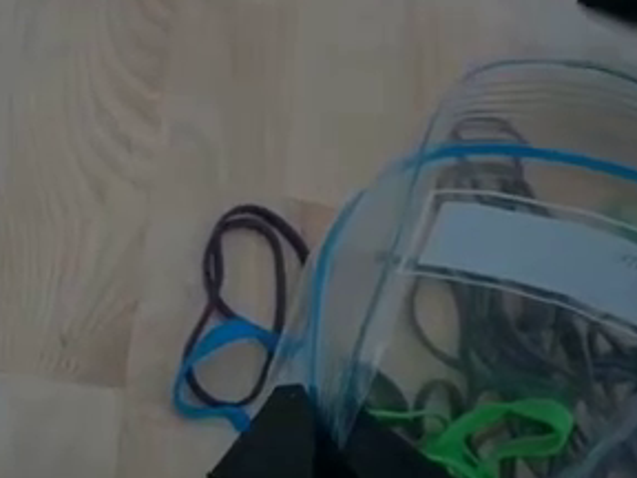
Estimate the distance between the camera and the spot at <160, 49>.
~231 millimeters

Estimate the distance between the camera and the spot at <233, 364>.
~205 millimeters

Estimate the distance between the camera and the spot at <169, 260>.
~208 millimeters

